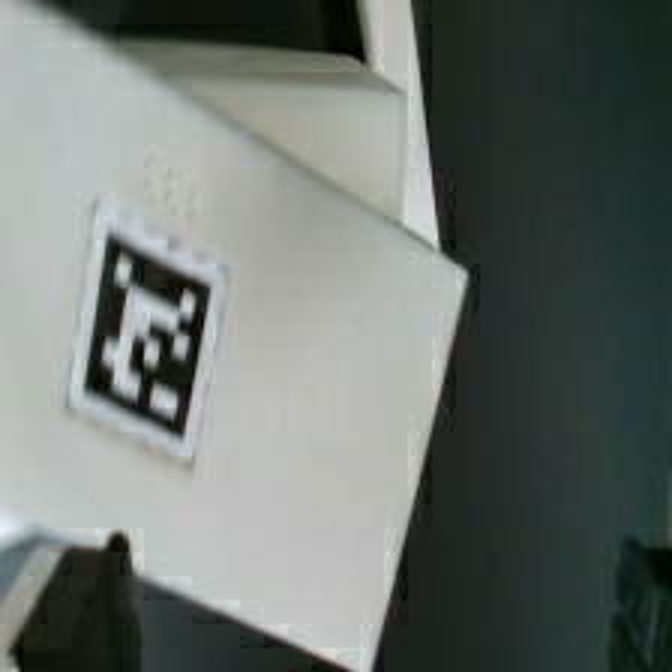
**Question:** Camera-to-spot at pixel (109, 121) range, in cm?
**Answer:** approximately 8.6 cm

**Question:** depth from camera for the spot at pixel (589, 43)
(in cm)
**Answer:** approximately 26.3 cm

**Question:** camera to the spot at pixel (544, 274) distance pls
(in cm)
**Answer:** approximately 28.6 cm

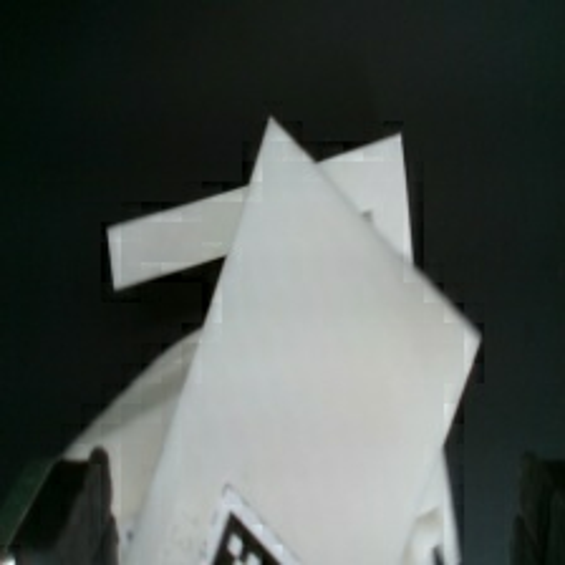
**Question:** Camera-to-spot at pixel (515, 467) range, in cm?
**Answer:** approximately 26.3 cm

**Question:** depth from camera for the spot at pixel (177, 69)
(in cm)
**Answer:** approximately 25.5 cm

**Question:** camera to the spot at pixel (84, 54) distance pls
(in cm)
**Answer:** approximately 25.5 cm

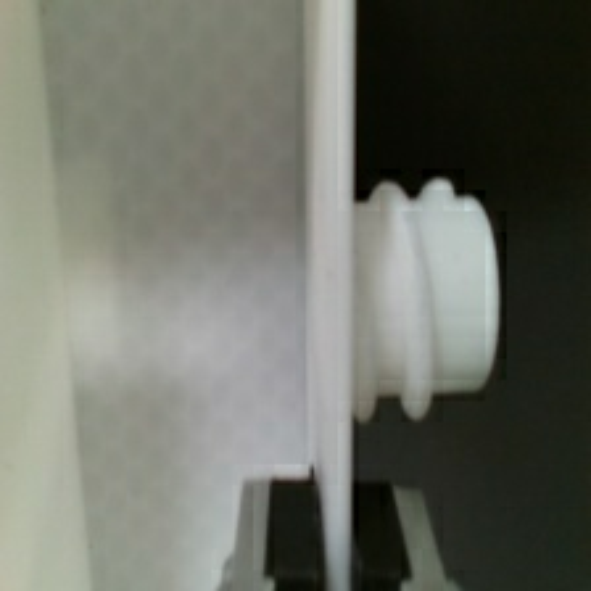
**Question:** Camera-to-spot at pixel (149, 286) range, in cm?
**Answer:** approximately 10.8 cm

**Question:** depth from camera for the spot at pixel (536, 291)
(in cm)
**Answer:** approximately 10.8 cm

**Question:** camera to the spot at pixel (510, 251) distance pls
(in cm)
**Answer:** approximately 10.6 cm

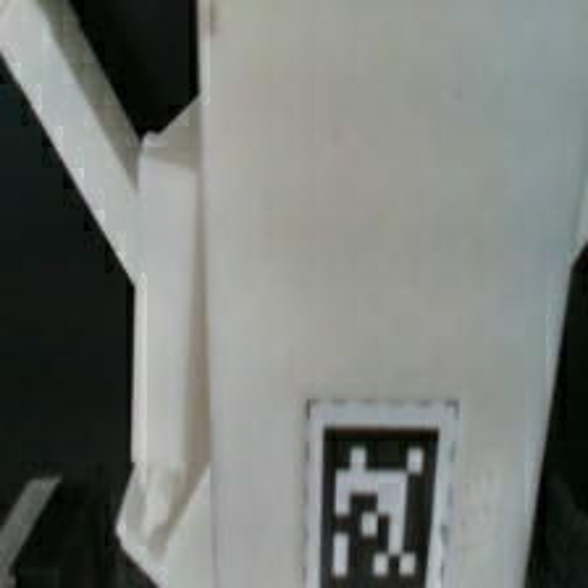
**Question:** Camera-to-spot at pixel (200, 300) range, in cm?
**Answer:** approximately 9.9 cm

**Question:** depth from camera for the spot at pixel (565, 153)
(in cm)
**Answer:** approximately 6.2 cm

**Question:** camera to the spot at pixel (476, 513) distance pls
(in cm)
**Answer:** approximately 7.4 cm

